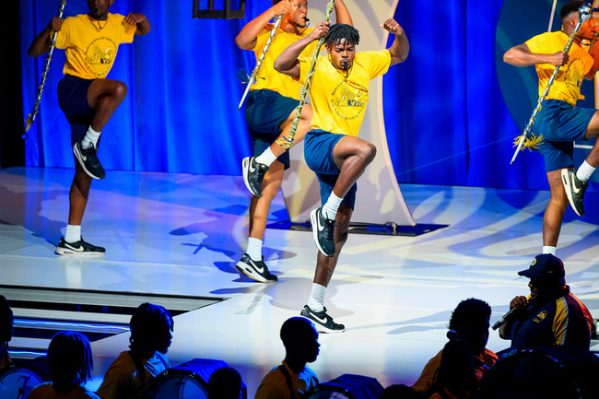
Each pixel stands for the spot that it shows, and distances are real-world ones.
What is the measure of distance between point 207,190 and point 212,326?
9.80m

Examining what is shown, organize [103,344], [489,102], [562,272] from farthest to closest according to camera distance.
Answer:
[489,102], [103,344], [562,272]

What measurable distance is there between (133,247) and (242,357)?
5355 mm

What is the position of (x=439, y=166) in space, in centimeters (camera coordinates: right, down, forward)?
(146, -35, 2166)

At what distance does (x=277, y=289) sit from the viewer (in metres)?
12.6

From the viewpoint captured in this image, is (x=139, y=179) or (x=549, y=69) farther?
(x=139, y=179)

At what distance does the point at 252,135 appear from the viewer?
13.7m

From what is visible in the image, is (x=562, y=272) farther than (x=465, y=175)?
No

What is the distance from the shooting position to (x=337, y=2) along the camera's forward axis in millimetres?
12500

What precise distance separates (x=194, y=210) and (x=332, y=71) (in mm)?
7548

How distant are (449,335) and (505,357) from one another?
8.2 inches

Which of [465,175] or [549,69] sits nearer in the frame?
[549,69]

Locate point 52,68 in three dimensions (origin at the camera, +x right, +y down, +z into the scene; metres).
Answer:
(-2.89, -1.54, 24.32)

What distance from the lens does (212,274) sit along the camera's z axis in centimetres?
1335

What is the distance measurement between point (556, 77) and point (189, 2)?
1009cm

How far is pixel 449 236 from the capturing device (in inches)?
623

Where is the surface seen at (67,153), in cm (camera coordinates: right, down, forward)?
(-272, -54, 2430)

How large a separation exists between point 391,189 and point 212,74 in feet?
22.8

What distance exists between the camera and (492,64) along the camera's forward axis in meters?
20.8

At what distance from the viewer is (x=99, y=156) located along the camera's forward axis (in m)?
24.1

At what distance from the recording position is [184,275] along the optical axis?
1319 centimetres

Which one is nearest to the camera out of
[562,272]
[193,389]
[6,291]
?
[193,389]

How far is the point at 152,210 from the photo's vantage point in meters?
18.3
